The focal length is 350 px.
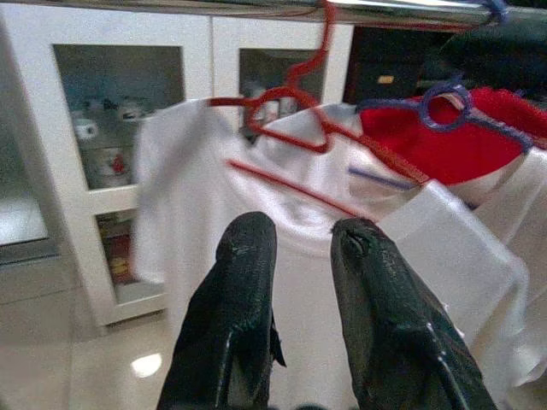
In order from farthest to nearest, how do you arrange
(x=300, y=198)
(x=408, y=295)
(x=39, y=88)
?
(x=39, y=88), (x=300, y=198), (x=408, y=295)

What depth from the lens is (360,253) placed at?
7.5cm

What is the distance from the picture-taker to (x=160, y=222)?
387 mm

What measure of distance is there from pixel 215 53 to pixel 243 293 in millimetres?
772

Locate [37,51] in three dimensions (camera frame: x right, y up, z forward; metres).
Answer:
(-0.423, 0.272, 0.607)

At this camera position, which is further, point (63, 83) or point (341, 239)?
point (63, 83)

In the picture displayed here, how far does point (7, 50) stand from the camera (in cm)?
61.8

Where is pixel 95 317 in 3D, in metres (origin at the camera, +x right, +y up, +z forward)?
(-0.489, -0.303, 0.929)

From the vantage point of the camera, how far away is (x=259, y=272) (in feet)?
0.234

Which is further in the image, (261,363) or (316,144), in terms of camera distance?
(316,144)

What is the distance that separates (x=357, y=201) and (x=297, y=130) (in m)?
0.088

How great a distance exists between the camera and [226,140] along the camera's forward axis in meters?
0.314

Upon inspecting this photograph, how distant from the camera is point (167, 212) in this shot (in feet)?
1.231

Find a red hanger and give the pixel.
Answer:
(291, 102)

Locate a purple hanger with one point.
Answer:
(444, 112)

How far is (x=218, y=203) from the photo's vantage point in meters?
0.326

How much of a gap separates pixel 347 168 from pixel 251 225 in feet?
0.857

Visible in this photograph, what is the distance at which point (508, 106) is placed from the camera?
1.080 ft

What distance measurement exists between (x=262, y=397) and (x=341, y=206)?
0.237m
